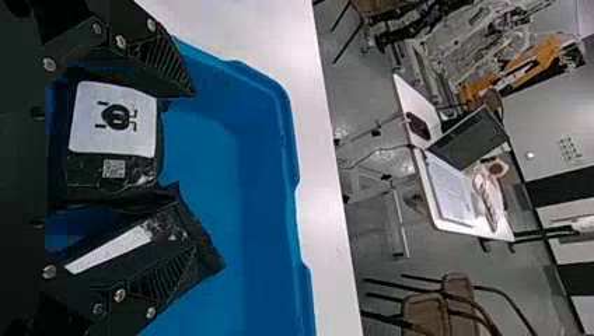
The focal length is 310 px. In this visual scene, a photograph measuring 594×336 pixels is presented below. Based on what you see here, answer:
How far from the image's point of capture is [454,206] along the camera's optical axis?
1.081m

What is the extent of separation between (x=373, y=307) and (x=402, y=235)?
0.565 metres

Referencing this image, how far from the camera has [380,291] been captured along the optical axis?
1.878 meters

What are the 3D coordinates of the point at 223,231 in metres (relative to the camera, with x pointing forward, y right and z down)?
(0.315, -0.081, 0.068)

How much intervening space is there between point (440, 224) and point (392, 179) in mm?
269

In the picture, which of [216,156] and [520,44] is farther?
[520,44]

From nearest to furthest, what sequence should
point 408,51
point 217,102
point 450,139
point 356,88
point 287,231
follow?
point 287,231, point 217,102, point 450,139, point 356,88, point 408,51

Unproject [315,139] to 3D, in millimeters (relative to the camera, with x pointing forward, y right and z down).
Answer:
(504, 24, -45)

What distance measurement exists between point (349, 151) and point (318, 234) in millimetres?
897

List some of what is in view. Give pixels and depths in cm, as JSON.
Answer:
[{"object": "labelled pouch", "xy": [111, 119], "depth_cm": 23.3}]

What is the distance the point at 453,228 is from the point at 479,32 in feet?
15.489

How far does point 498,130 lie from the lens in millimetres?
1077

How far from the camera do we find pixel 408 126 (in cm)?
104.9

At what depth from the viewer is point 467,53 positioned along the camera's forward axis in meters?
4.757

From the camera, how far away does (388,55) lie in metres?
3.471

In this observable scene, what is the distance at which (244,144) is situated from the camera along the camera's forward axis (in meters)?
0.364

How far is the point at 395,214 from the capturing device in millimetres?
2279

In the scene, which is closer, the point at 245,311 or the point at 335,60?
the point at 245,311
